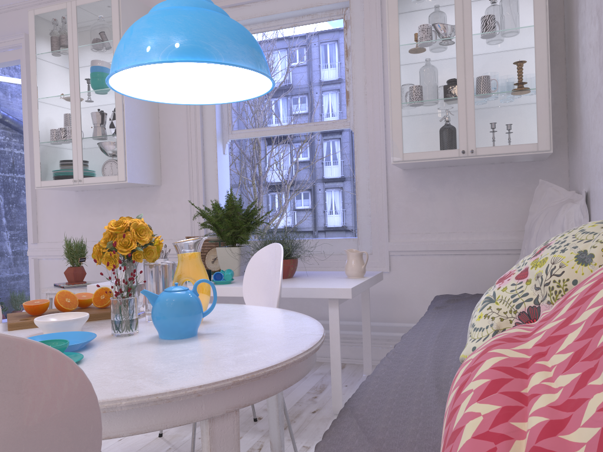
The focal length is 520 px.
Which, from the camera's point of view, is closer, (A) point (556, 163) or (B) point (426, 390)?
(B) point (426, 390)

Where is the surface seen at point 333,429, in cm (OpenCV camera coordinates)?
(7, 44, 113)

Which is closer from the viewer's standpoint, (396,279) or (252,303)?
(252,303)

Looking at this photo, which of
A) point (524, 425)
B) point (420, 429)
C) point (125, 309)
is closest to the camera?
point (524, 425)

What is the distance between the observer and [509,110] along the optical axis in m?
2.71

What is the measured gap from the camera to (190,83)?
205cm

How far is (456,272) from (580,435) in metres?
2.71

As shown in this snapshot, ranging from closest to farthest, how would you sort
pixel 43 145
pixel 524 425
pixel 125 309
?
1. pixel 524 425
2. pixel 125 309
3. pixel 43 145

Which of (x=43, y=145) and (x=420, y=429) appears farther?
(x=43, y=145)

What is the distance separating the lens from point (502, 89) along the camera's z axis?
272 centimetres

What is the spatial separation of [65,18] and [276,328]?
127 inches

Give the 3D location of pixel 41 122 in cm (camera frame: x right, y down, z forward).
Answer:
(-188, -75, 378)

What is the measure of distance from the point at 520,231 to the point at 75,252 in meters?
2.88

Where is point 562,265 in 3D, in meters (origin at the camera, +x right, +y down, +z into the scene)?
(0.59, 0.09, 1.17)

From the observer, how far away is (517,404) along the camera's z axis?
65 cm

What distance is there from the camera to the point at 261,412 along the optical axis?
8.40 ft

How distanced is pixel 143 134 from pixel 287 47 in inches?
46.9

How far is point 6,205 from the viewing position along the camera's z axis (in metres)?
5.10

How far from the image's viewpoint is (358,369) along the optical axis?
10.6 ft

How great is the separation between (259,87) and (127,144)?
1909 mm

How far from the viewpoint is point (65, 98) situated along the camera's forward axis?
3.71m

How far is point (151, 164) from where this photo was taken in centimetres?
381

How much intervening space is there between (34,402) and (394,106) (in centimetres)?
260
